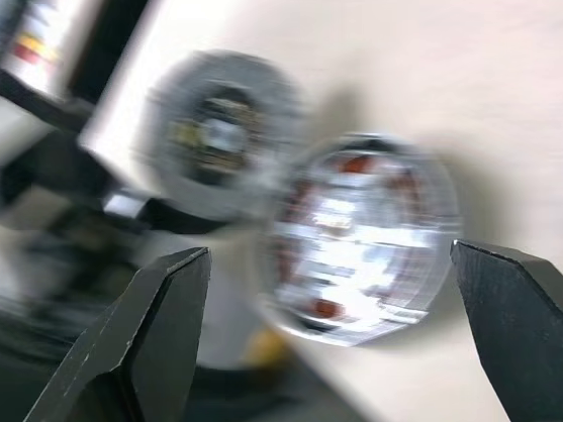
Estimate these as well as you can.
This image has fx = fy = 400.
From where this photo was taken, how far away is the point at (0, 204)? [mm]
It's roughly 171 mm from the lens.
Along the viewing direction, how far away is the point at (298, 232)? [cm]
The depth is 19.4 cm.
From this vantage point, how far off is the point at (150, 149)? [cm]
Approximately 22.2 cm.
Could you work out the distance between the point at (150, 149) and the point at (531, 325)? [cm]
About 19.8 cm.
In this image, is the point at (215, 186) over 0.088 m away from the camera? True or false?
True
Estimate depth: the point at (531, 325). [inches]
It's roughly 2.9 in from the lens.
